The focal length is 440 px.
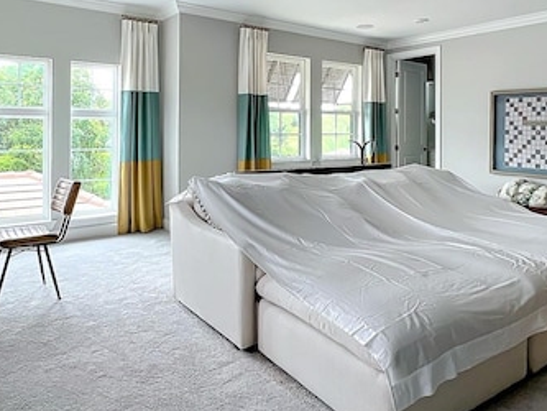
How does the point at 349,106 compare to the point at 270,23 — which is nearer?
the point at 270,23

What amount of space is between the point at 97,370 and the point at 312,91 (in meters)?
4.88

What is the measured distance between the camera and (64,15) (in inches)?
179

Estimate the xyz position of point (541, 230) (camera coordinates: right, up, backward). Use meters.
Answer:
(1.79, -0.14, -3.03)

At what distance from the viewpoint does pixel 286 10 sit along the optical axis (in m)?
5.11

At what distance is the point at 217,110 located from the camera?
210 inches

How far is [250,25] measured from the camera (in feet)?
17.8

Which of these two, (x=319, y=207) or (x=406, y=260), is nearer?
(x=406, y=260)

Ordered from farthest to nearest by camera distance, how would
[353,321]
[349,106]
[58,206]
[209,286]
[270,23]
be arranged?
[349,106] → [270,23] → [58,206] → [209,286] → [353,321]

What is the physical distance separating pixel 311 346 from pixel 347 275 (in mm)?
356

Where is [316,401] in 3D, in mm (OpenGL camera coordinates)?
(192, -868, -2184)

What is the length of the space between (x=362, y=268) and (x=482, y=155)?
447 centimetres

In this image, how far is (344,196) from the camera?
304 centimetres

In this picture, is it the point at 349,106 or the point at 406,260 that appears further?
the point at 349,106

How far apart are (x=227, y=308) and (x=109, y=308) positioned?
1.03 m

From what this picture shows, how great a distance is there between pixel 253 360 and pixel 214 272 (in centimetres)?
54

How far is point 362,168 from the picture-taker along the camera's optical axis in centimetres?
398

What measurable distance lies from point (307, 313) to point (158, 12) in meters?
4.42

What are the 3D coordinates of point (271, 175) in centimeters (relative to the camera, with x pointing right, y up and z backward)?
(-1, 23, -307)

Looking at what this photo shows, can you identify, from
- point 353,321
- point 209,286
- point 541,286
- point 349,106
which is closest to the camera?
point 353,321

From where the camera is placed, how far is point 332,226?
109 inches

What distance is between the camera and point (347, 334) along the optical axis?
1.90m

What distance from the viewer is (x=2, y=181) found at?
458 cm
